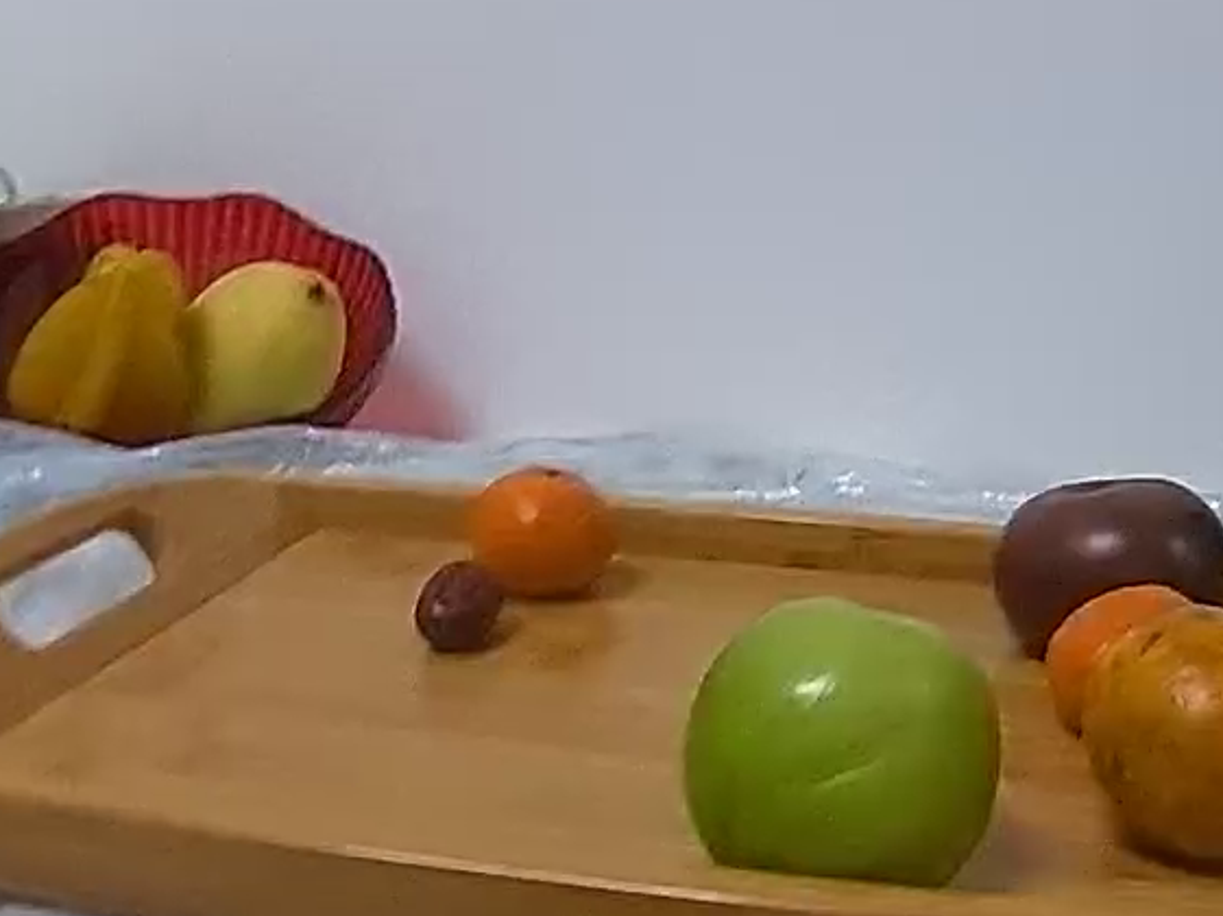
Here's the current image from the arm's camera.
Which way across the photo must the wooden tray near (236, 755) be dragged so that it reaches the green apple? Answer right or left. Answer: right
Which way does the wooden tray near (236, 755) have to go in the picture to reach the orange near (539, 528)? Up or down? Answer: up
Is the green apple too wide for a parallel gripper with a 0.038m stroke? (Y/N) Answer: Y
